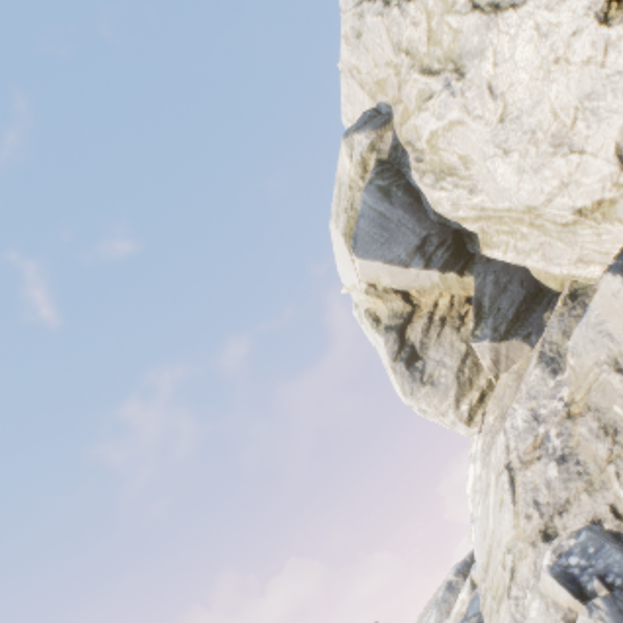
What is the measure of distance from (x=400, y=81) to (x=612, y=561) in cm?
1266

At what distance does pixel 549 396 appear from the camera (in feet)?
42.8

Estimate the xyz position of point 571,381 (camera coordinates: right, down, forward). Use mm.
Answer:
(5328, 1477, 12452)

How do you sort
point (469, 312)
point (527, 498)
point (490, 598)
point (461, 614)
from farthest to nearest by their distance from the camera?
point (469, 312) > point (461, 614) > point (490, 598) > point (527, 498)

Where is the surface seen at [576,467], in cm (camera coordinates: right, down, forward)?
(498, 294, 1113)

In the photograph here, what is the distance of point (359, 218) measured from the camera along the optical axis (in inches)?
702

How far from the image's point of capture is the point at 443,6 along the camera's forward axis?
541 inches

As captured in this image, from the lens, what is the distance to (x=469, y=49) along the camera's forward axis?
1313 centimetres

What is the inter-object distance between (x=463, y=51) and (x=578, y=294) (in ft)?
18.1

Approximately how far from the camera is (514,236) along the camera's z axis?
14833mm

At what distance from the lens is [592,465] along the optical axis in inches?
422

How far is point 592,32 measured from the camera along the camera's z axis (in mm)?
10326

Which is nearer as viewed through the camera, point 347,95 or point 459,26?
point 459,26

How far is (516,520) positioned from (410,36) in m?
10.8

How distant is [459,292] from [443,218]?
238 cm

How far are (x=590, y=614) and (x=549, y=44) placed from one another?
9104 millimetres

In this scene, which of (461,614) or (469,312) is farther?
(469,312)

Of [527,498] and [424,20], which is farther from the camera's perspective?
[424,20]

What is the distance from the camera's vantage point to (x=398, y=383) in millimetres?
19535

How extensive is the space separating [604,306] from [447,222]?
6120 millimetres

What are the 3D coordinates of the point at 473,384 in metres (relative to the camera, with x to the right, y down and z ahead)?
(4.87, 2.29, 18.33)

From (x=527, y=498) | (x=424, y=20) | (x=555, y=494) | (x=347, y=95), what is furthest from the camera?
(x=347, y=95)

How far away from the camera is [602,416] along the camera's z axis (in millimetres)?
11045
